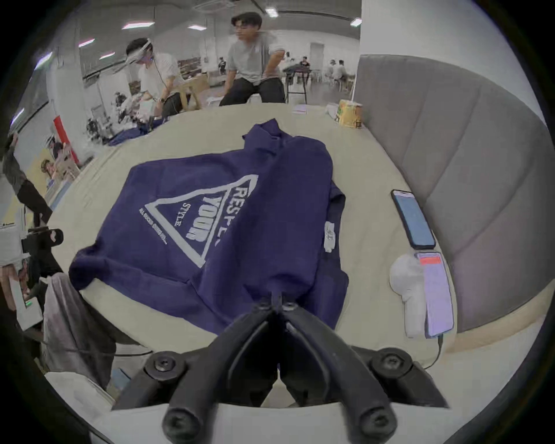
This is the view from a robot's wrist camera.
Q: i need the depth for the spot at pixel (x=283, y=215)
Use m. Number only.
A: 0.273
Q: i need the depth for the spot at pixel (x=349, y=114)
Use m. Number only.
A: 0.549
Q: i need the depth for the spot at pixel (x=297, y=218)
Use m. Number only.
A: 0.270
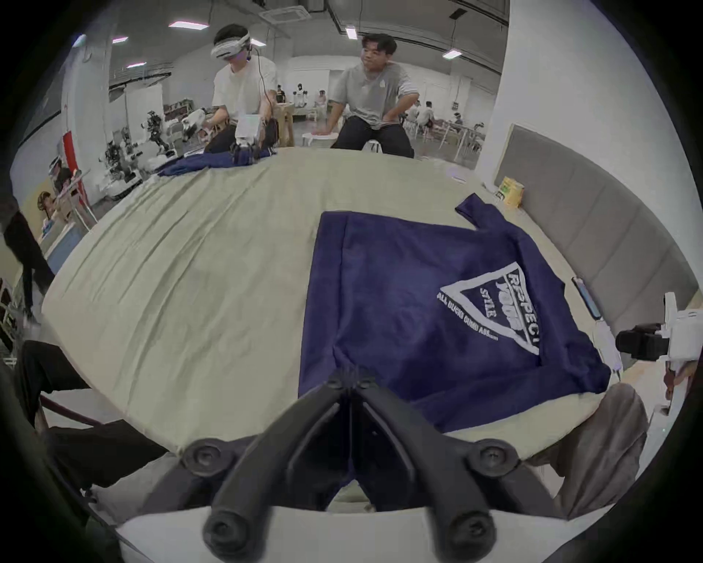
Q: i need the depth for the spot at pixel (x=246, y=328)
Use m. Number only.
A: 0.243
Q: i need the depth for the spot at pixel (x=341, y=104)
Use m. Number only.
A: 1.136
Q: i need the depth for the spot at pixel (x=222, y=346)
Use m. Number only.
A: 0.222
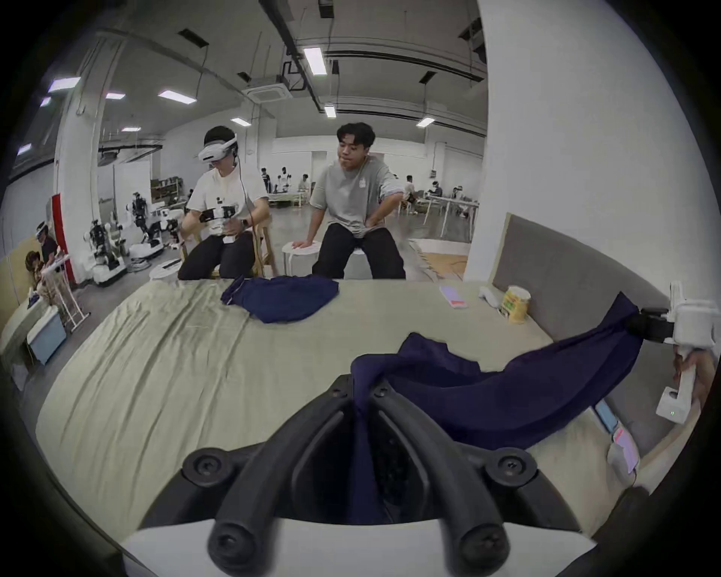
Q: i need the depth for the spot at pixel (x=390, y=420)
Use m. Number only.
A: 0.073
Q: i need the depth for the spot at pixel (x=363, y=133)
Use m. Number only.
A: 0.965
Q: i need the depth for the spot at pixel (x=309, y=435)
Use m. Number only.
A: 0.064
